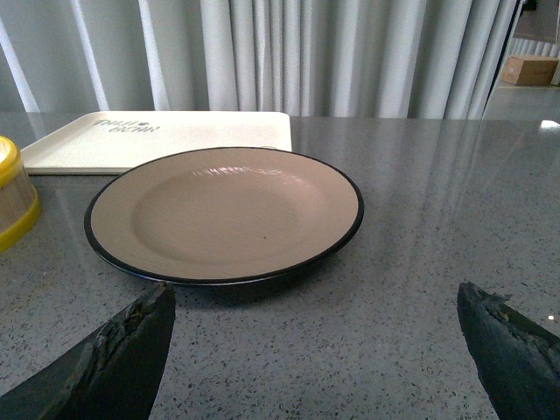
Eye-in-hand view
> which is deeper pixel (101, 374) or pixel (463, 125)
Answer in JSON.
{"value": "pixel (463, 125)"}
> Work out how far pixel (351, 57) is from the camera's viewpoint. [millimeters] Answer in JSON.
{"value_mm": 654}
> Find which of pixel (402, 152) and pixel (50, 78) lies farther from the camera. Answer in JSON.
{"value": "pixel (50, 78)"}
> What's the distance to pixel (106, 47) from the camera position (millimeters)? Answer in JSON.
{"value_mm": 670}
> camera to pixel (464, 255) distance pls
[millimeters] Answer in JSON.
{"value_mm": 309}
